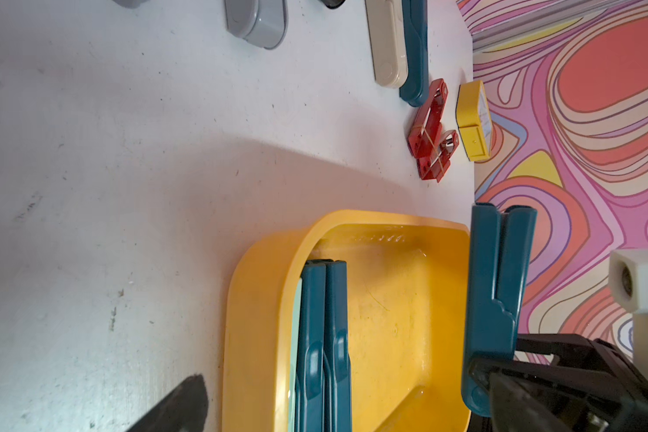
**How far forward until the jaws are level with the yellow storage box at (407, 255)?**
10.4 in.

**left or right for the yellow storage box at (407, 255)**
Right.

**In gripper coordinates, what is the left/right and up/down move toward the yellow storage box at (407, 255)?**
Right 3.3 in, down 4.5 in.

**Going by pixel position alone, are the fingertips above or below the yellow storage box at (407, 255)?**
Below.

